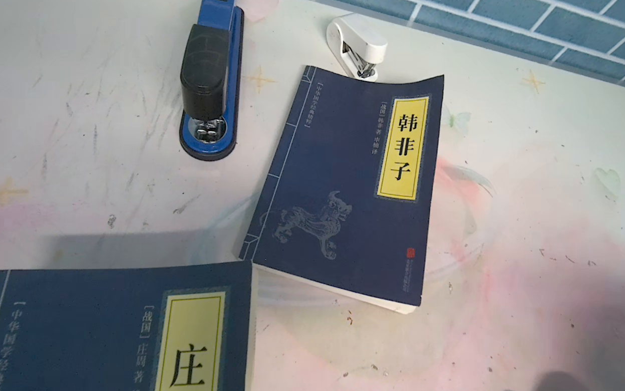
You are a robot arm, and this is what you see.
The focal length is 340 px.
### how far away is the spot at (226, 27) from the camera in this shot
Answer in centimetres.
25.9 centimetres

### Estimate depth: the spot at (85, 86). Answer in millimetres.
274 millimetres

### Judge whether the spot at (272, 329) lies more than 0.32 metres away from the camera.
No

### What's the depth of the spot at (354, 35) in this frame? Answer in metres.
0.307 metres

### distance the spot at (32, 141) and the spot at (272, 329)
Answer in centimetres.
20.4 centimetres

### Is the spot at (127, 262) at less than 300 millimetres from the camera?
Yes

